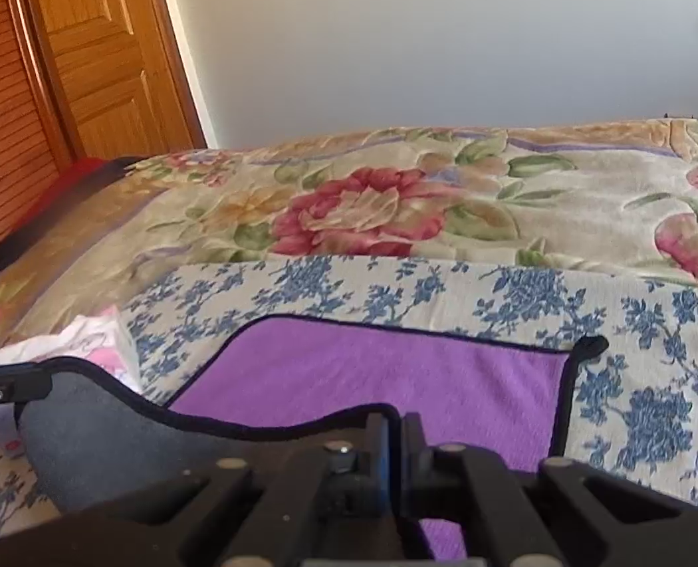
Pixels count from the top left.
**Which sits closer to the camera, the surface at (427, 256) or the surface at (197, 89), in this frame?**
surface at (427, 256)

**What's the length of the vector from the surface at (330, 462) to the surface at (197, 89) (cm)? Digits only.**
213.7

**How far from the camera would you say the surface at (138, 104) is (cm)? Digits only.**
169.9

**Which has the lower depth value, the surface at (643, 332) or the surface at (586, 158)?**
surface at (643, 332)

**Checking: how far is the surface at (330, 462) from my camera right now (cm)? Digits only.**
9.0

**What's the length of the vector from the surface at (421, 471) to the surface at (427, 256) (cm)? Digits only.**
41.7

**How far is the surface at (421, 471) from where the picture was taken (cm)? Digits only.**
9.3

